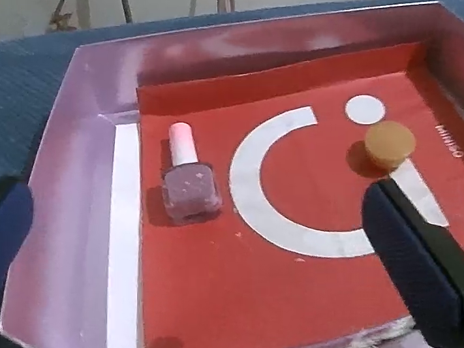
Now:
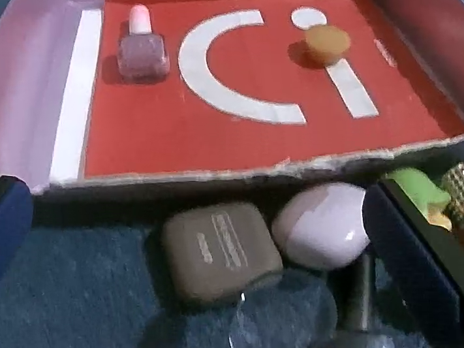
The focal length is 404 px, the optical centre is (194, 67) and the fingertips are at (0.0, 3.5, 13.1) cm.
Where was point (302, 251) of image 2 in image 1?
out of view
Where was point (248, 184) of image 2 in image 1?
out of view
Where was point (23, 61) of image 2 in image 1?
[60, 208]
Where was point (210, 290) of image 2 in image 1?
out of view
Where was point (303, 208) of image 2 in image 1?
out of view
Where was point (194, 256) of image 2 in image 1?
out of view
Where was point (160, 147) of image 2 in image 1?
[222, 309]
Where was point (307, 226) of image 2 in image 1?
out of view
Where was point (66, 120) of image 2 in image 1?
[115, 277]
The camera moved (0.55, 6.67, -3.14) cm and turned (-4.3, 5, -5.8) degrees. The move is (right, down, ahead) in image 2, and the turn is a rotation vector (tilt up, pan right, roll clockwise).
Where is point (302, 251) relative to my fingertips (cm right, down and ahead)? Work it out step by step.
In image 1: out of view, so can't triangulate
Depth by eye: about 16.1 cm
Right of the camera: about 4.8 cm
Down from the camera: about 8.1 cm
Offset = (right, down, depth) - fingertips = (4.8, 8.1, 16.1) - (0.0, 3.5, 13.1) = (4.8, 4.6, 3.0) cm
Is that point where the fingertips would close? no
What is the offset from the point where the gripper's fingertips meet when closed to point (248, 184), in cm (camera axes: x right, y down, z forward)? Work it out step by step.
In image 1: out of view, so can't triangulate
Depth by eye: about 18.0 cm
Right of the camera: about 2.5 cm
Down from the camera: about 5.4 cm
Offset = (right, down, depth) - fingertips = (2.5, 5.4, 18.0) - (0.0, 3.5, 13.1) = (2.5, 1.9, 4.9) cm
Is that point where the fingertips would close? no
